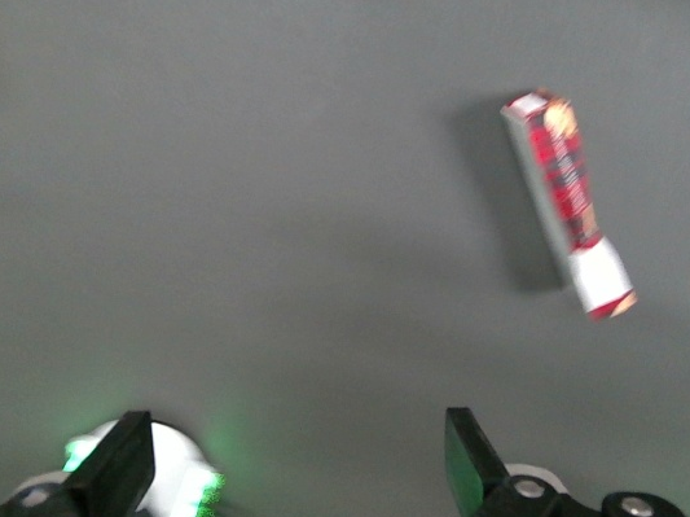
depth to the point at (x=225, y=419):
66.4 centimetres.
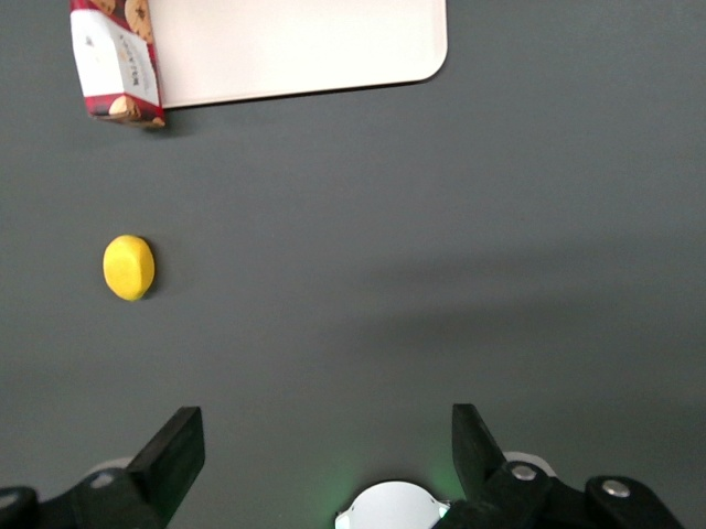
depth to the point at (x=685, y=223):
55.5 centimetres.
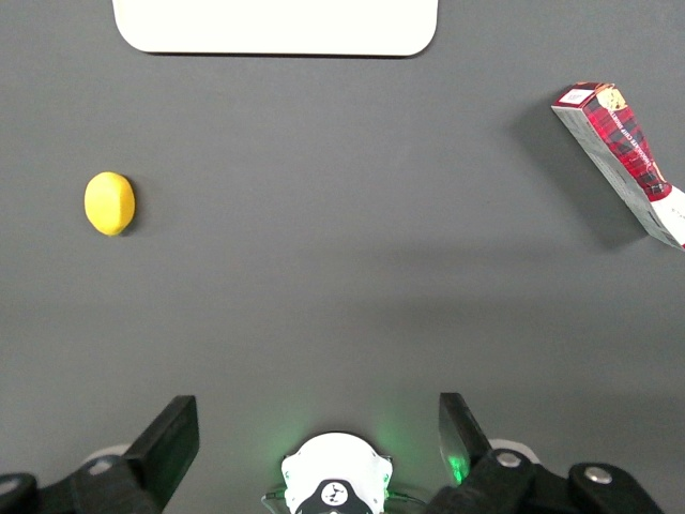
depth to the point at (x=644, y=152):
45.3 centimetres.
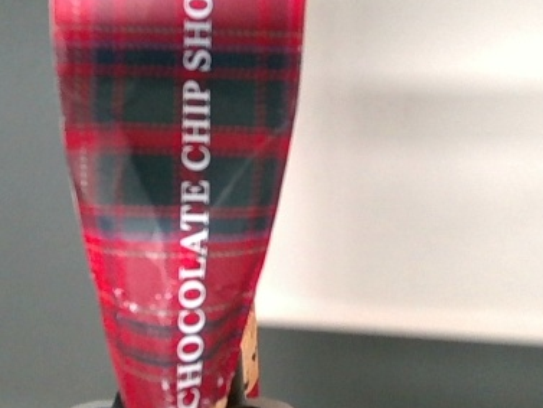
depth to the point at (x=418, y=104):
33.8 centimetres.
